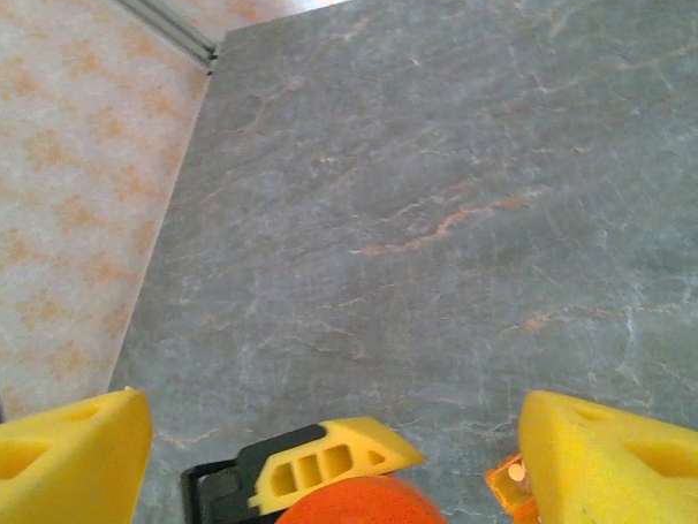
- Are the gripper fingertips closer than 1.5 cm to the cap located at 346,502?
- nope
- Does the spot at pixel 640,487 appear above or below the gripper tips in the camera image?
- below
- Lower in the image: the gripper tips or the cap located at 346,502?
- the cap located at 346,502
